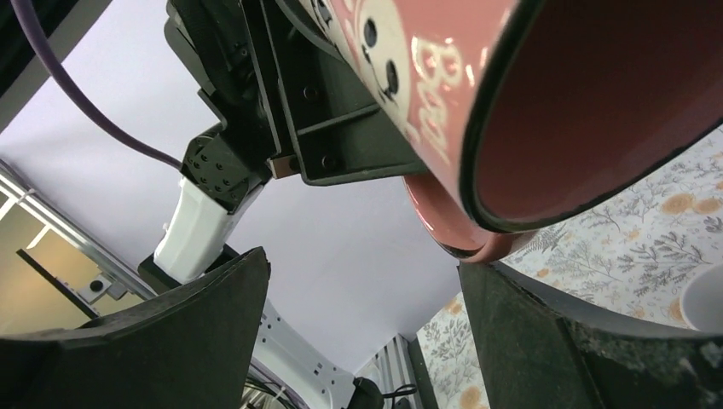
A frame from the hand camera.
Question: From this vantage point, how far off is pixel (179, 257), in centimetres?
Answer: about 40.3 cm

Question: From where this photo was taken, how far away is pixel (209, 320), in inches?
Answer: about 3.7 in

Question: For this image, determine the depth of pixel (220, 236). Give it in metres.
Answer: about 0.368 m

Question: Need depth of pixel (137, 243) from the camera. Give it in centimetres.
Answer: about 80.2 cm

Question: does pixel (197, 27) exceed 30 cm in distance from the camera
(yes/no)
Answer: no

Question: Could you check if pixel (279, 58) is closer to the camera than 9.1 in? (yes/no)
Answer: yes

